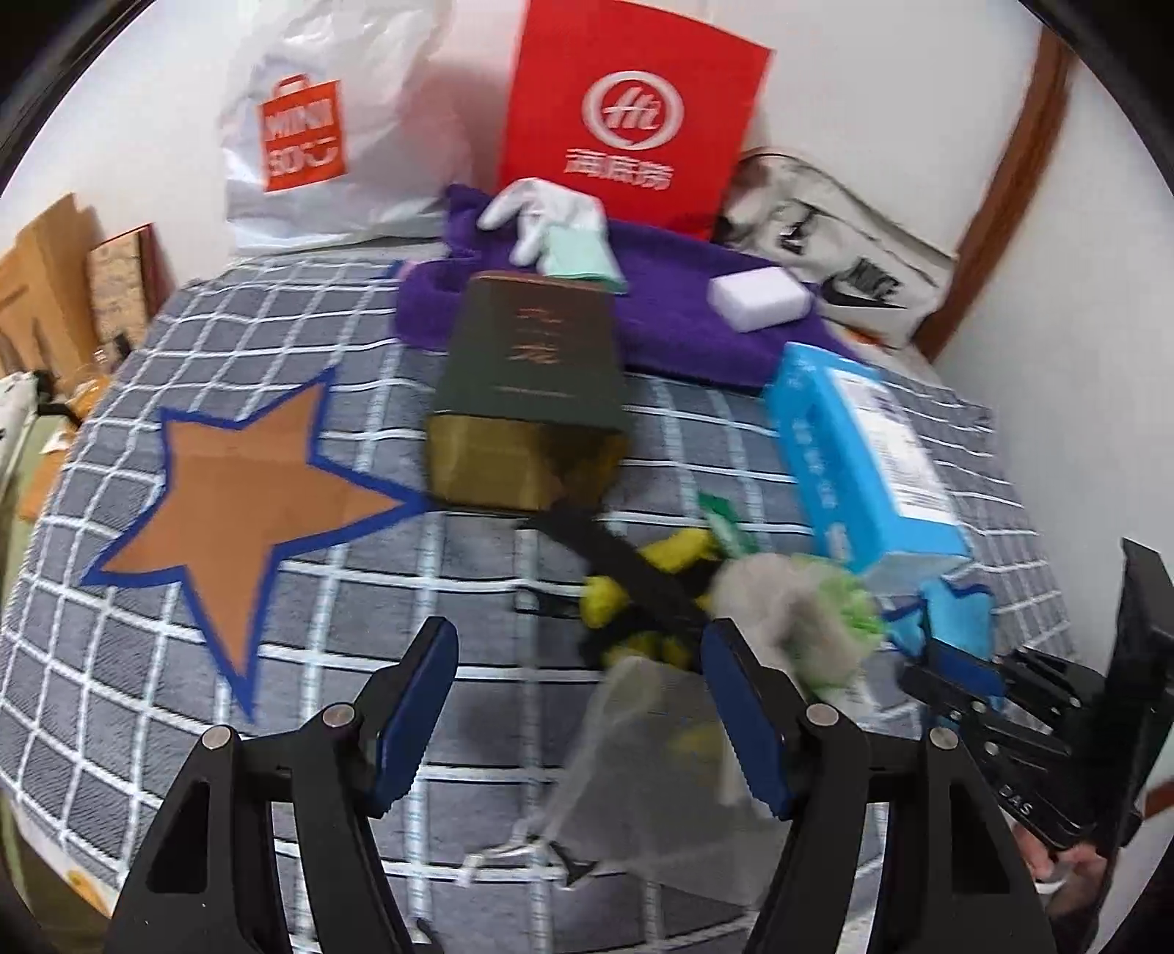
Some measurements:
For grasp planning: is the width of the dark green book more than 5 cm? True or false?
true
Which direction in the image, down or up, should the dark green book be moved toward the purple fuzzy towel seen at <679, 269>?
up
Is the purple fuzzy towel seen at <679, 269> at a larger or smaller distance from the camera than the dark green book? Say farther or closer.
farther
